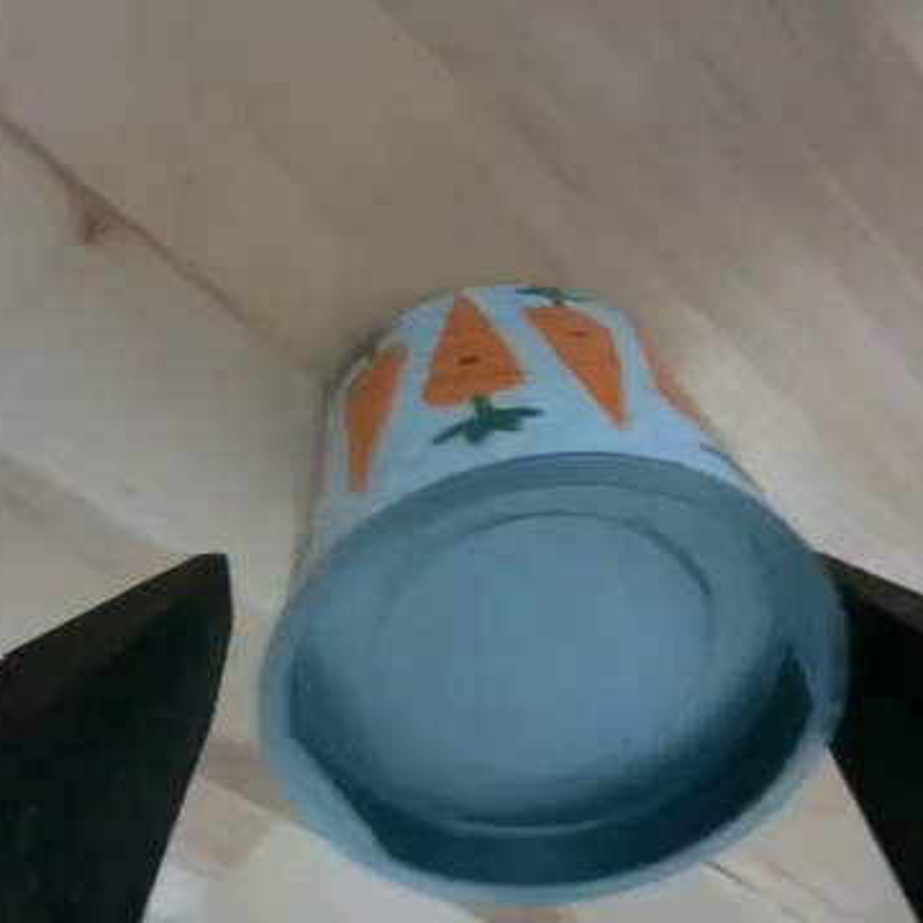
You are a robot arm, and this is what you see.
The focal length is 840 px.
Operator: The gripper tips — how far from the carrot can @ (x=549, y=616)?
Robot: It measures 11 millimeters.
